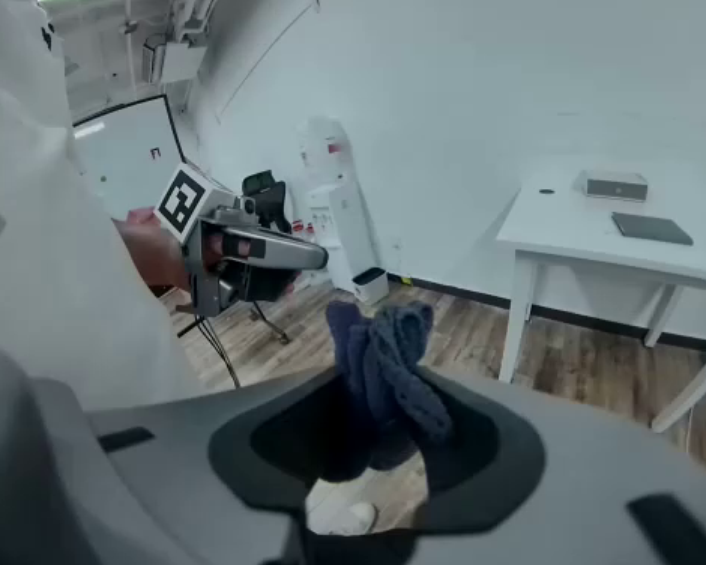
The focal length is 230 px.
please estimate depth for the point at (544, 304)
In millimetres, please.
881
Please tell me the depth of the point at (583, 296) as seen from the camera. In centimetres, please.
72.2
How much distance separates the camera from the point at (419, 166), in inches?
39.8
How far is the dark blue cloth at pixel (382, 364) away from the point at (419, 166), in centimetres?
114.8
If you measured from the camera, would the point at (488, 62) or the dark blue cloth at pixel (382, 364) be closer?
dark blue cloth at pixel (382, 364)
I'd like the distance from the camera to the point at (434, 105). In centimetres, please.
79.1
